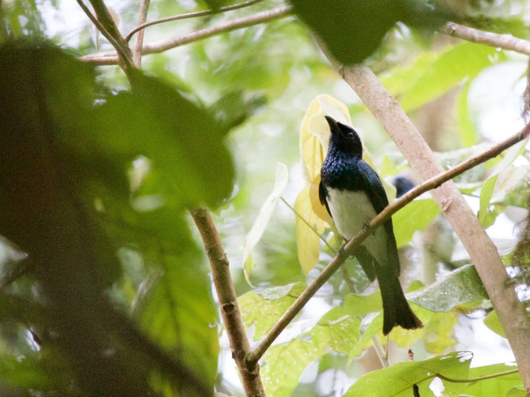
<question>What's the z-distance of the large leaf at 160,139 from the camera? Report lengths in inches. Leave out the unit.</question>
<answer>25.7</answer>
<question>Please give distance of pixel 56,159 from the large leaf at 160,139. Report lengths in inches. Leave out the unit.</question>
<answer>3.3</answer>
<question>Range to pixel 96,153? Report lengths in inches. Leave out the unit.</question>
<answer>25.6</answer>
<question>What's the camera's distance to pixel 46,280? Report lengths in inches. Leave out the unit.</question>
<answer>24.9</answer>
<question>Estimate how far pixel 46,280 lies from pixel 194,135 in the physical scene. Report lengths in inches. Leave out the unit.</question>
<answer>6.5</answer>
